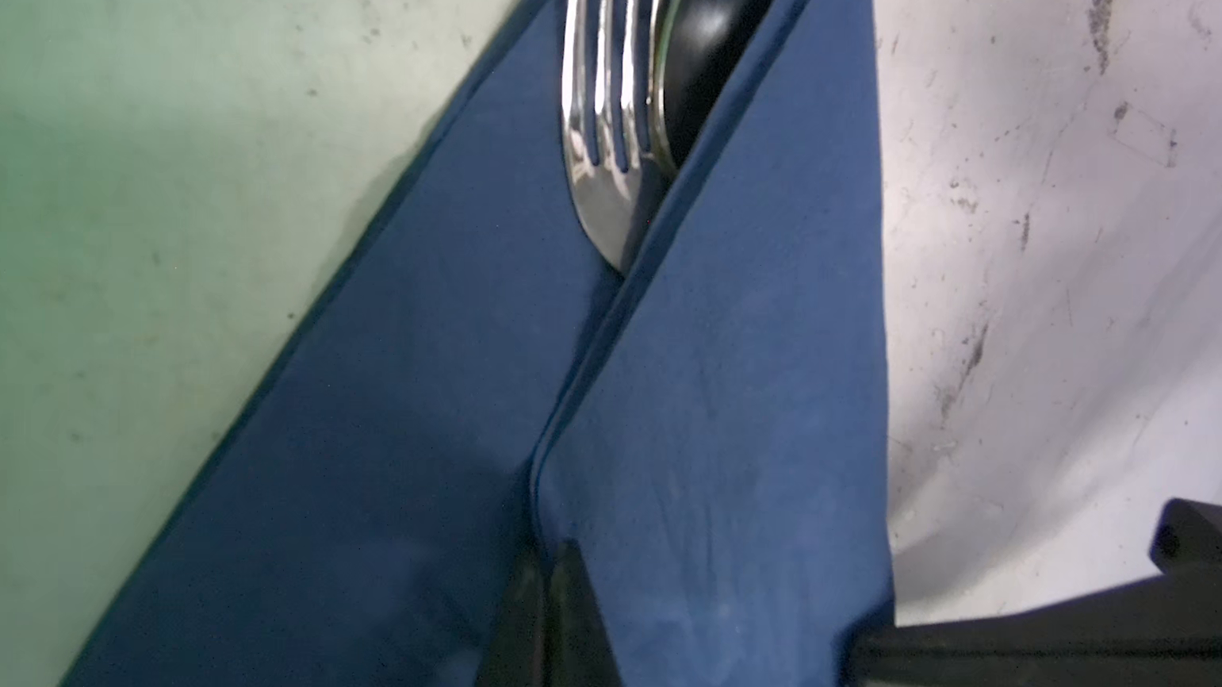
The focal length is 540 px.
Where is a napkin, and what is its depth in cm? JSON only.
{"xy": [494, 397], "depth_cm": 9.3}
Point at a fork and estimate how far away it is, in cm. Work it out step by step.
Pixel: (615, 182)
Edges: (561, 78), (652, 81)
Apparent span = sqrt((652 - 561)^2 + (81 - 78)^2) = 91 px
Physical span: about 1.7 cm
Distance from the camera = focal length * physical span / apparent span = 540 * 1.7 / 91 = 10.1 cm
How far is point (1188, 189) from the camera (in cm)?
20.8
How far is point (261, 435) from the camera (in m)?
0.081
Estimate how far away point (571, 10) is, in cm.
9.3
